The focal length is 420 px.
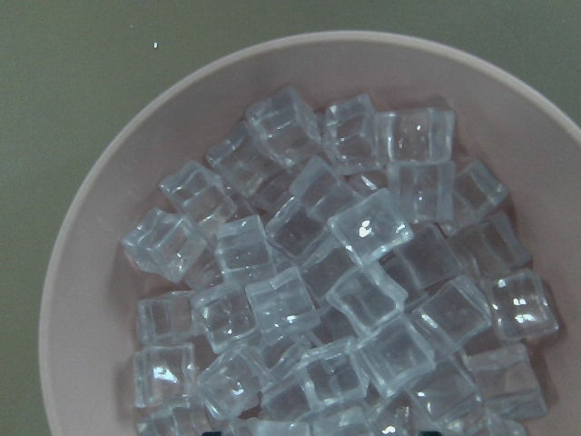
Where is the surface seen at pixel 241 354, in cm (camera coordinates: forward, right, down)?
(17.6, -2.1, 5.6)

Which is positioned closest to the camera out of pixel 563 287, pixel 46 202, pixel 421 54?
pixel 421 54

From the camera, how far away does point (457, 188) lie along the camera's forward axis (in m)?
0.17

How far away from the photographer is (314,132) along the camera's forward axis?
0.554 feet

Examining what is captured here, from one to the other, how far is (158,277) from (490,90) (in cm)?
14.6

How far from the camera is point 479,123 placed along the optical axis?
0.514 feet

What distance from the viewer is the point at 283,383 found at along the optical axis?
17.5 cm

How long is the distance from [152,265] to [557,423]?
168 millimetres

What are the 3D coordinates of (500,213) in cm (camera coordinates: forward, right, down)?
(17.5, 8.7, -0.3)

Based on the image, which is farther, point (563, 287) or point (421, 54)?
point (563, 287)

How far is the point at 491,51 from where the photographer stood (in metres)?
0.23

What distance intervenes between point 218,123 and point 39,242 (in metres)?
0.15

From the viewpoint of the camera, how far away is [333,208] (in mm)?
171

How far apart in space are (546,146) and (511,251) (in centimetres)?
5.1

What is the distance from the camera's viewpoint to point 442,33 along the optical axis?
0.23 m

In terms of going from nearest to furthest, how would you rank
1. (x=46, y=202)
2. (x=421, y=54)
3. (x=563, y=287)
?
1. (x=421, y=54)
2. (x=563, y=287)
3. (x=46, y=202)

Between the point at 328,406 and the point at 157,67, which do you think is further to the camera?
the point at 157,67

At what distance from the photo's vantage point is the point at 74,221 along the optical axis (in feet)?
0.47

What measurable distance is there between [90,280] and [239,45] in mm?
157

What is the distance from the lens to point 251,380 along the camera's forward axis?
0.17 meters

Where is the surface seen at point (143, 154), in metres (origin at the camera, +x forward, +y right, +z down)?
(0.154, -0.054, -0.024)

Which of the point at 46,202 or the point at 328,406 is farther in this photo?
the point at 46,202

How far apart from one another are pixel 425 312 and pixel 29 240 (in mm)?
219
